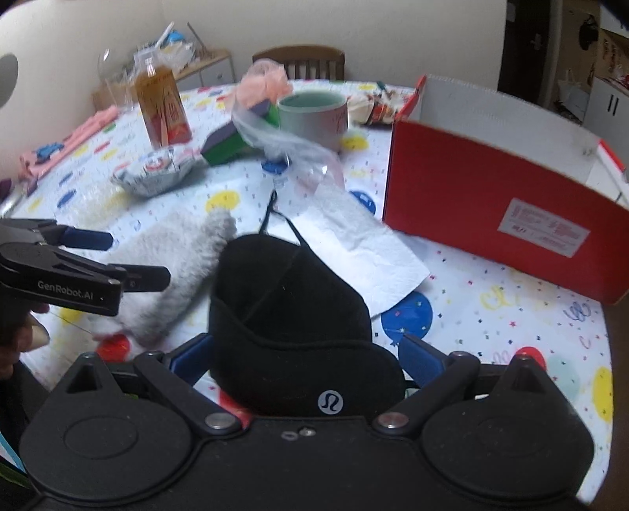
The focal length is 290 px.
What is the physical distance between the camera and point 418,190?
20.8 cm

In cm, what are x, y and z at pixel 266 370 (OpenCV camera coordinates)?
(-2.2, 5.4, 14.6)

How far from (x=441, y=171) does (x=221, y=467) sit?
208 millimetres

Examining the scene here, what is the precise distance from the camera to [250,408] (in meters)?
0.150

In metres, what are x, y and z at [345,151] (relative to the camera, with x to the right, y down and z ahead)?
(0.047, -0.149, 0.351)

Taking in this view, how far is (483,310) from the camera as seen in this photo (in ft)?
0.624

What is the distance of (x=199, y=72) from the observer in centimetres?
90.9

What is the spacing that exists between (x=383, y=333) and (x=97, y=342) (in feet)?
0.746

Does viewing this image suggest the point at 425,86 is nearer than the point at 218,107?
Yes

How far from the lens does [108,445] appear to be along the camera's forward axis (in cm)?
4.2

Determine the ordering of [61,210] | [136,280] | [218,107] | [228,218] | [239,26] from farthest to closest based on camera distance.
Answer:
[239,26], [218,107], [61,210], [228,218], [136,280]

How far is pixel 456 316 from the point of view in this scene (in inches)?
7.51

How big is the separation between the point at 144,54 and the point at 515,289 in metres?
0.534

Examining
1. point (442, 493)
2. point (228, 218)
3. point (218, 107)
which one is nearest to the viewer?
point (442, 493)

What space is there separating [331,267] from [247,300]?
0.224 feet

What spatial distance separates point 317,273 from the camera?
0.212m

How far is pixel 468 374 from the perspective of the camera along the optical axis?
0.263 feet

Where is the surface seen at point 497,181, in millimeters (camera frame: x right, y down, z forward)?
(130, -59, 164)

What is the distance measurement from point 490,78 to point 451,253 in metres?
1.259

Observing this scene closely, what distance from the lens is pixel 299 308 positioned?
0.643ft

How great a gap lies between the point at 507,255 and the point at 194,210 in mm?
308

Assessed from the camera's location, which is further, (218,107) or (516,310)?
(218,107)

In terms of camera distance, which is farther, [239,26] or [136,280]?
[239,26]
